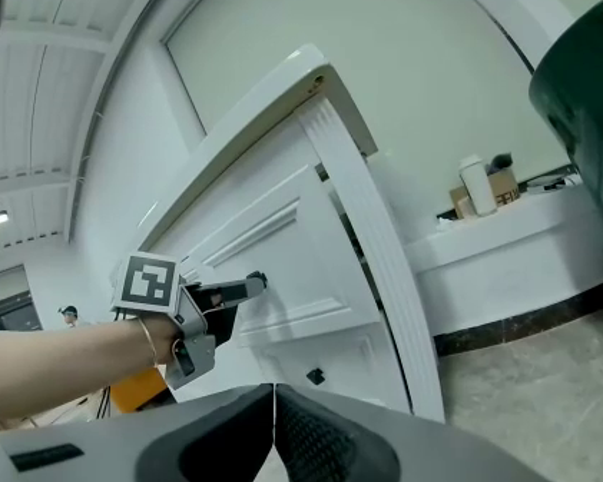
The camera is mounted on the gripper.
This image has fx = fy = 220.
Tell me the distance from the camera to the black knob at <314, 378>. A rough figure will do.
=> Approximately 34 cm.
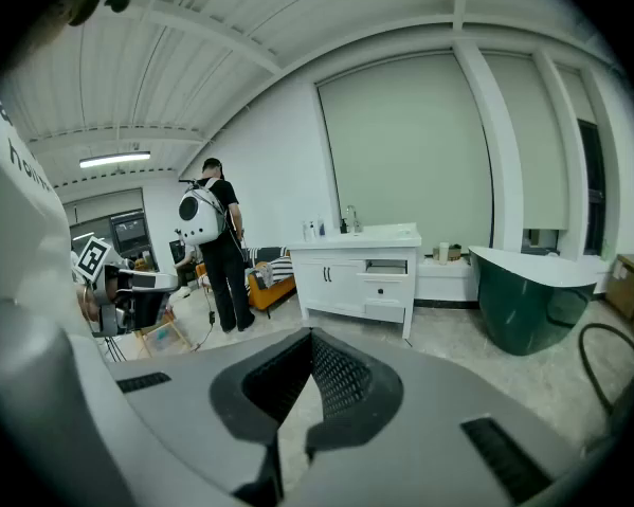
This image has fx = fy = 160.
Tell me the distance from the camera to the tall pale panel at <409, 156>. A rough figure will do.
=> Approximately 120 cm.
